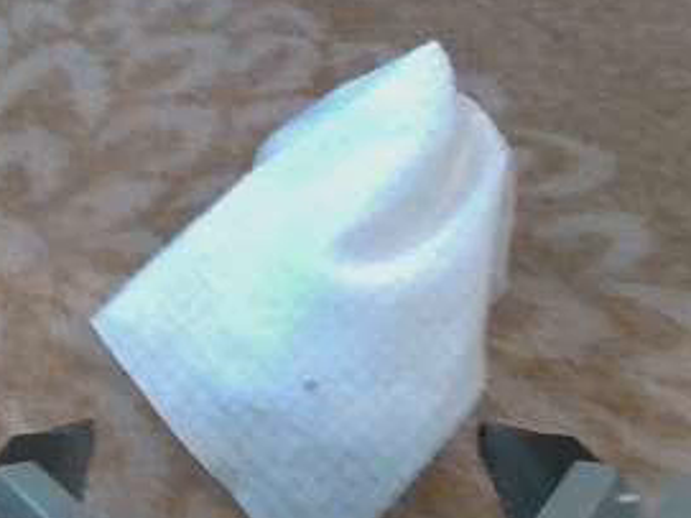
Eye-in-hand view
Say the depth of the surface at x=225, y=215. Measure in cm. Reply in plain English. The camera is 25 centimetres from the surface at x=225, y=215.
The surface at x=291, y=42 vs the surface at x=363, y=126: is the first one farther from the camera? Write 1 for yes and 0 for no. 1
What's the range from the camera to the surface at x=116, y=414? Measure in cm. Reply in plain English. 24 centimetres or so.
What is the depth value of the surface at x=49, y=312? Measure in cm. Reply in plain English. Somewhere near 26 centimetres.
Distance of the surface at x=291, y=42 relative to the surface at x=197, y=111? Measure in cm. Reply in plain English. roughly 8 centimetres
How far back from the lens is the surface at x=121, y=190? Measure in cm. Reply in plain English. That's 31 centimetres.
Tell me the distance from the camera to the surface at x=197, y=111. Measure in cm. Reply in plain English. It's about 36 centimetres away.
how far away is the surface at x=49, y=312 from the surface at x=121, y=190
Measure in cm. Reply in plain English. ~6 centimetres
